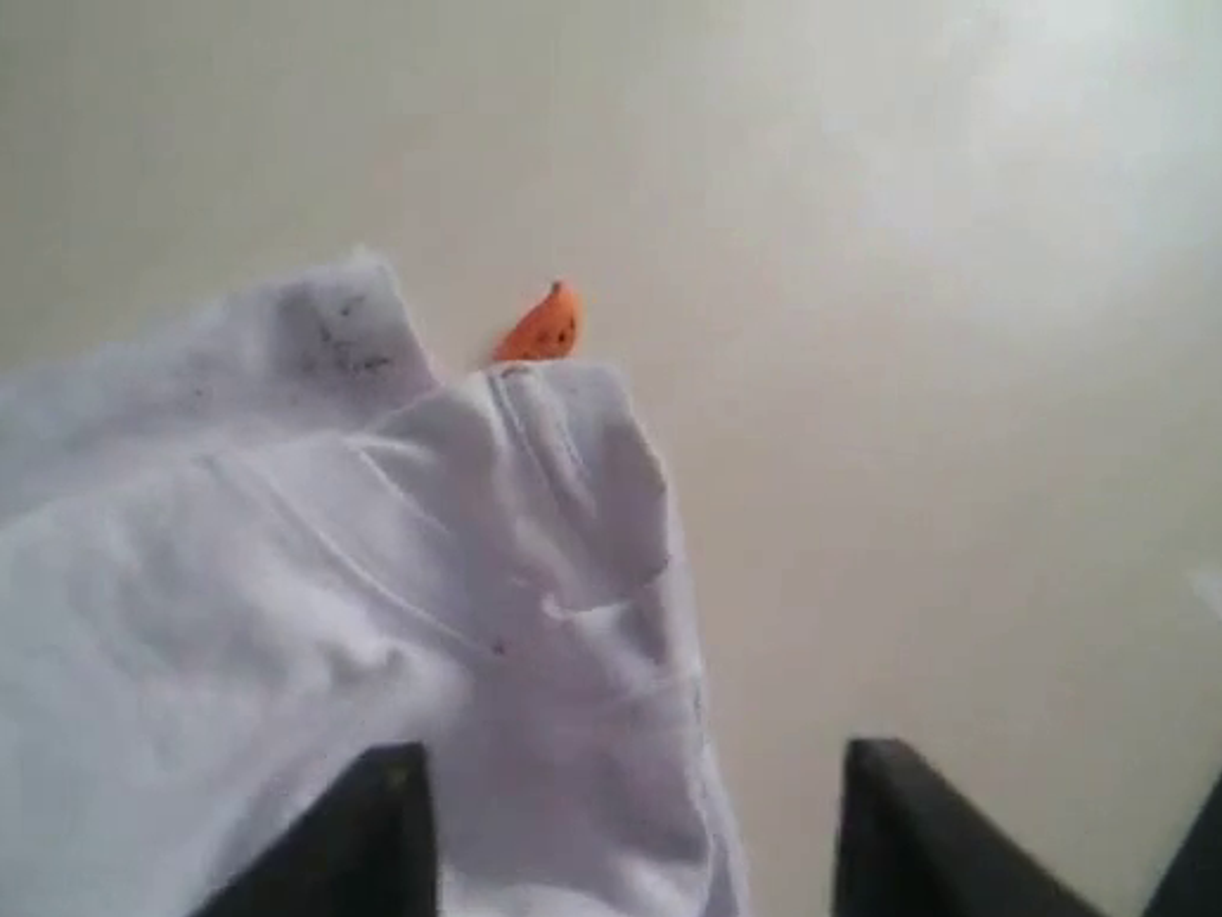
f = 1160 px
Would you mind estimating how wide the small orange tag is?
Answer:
1.5 cm
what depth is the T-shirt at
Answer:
23.6 cm
